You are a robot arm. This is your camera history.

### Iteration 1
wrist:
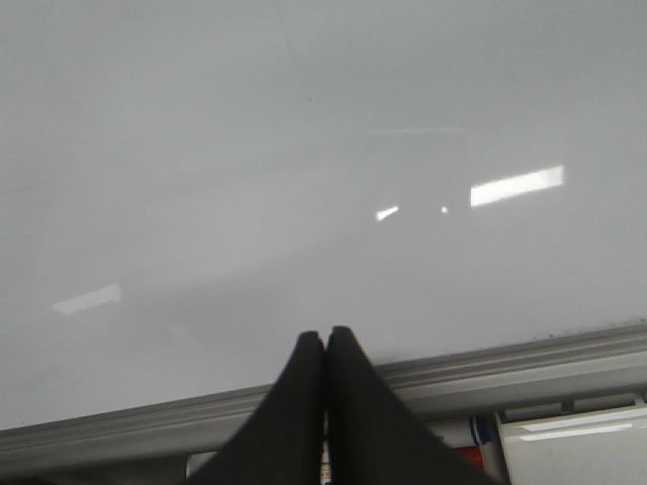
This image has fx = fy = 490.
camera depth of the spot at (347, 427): 7.5 centimetres
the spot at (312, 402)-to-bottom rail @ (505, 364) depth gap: 7.7 centimetres
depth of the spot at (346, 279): 18.4 centimetres

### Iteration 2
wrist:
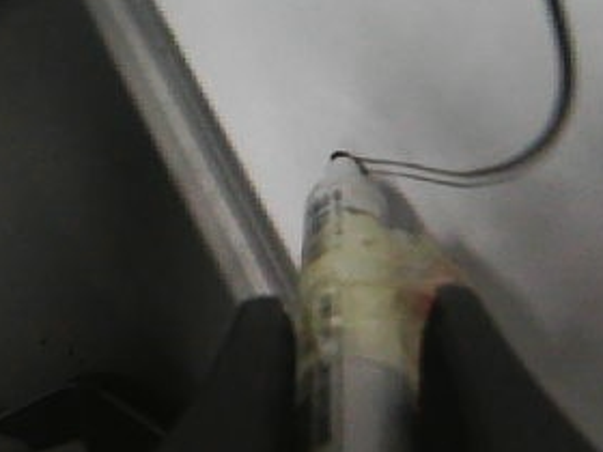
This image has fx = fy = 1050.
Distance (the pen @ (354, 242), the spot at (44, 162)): 115.5 centimetres
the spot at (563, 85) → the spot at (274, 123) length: 6.9 centimetres
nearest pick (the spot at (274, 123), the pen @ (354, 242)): The pen @ (354, 242)
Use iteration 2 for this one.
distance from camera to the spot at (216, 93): 22.9 centimetres
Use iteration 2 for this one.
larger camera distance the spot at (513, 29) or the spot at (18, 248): The spot at (18, 248)
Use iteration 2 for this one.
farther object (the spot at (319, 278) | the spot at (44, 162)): The spot at (44, 162)
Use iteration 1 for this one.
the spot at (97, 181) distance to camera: 19.6 centimetres
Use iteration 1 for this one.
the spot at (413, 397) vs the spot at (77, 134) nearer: The spot at (413, 397)
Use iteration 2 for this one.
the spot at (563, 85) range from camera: 16.8 centimetres
